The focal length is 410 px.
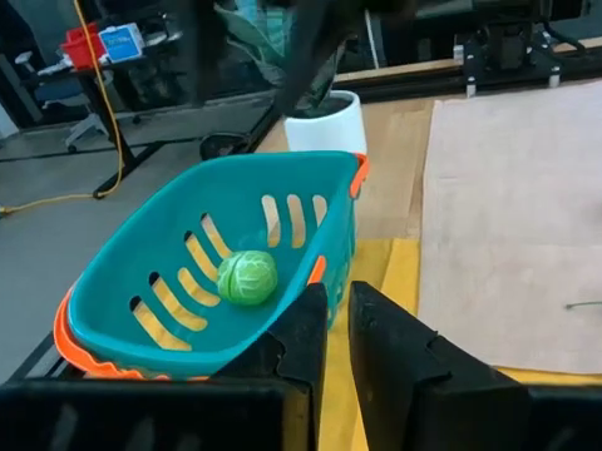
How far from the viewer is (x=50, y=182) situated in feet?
10.05

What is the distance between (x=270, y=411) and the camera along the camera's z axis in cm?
3.5

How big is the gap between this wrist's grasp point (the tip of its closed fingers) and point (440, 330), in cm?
20.1

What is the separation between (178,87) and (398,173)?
3.55 m

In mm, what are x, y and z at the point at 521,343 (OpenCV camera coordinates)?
(143, 77, 260)

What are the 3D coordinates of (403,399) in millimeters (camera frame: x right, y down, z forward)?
(16, 27, 63)

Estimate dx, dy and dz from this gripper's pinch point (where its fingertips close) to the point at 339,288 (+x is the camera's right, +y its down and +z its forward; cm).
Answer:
(1.9, 2.7, 19.5)

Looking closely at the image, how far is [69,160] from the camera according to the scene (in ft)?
10.97

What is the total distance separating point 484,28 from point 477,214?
1.127ft

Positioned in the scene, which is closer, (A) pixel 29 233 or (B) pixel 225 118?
(A) pixel 29 233

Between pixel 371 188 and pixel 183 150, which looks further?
pixel 183 150

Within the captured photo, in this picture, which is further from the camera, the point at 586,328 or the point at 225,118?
the point at 225,118

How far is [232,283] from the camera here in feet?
1.08

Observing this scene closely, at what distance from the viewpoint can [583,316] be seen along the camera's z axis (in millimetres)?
265

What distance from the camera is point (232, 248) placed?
39.8 cm

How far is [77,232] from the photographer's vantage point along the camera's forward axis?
7.637 feet

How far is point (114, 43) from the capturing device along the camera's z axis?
6.274ft

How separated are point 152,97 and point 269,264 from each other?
3.76m

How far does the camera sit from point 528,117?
49.9 centimetres

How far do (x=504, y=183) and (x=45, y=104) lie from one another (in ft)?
14.38

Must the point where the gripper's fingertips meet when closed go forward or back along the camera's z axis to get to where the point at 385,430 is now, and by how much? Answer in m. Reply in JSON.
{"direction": "back", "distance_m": 0.037}

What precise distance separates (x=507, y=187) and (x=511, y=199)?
0.02 meters

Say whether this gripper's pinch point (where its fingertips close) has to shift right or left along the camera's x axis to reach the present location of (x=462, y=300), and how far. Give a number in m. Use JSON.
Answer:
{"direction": "right", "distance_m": 0.109}

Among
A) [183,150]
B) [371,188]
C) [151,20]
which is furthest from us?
[183,150]

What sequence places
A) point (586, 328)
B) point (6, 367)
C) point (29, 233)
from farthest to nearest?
point (29, 233) → point (6, 367) → point (586, 328)

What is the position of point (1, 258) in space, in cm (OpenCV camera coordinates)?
(-170.9, 19.0, 229.3)

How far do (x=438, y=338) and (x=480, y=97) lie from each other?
59.3 cm
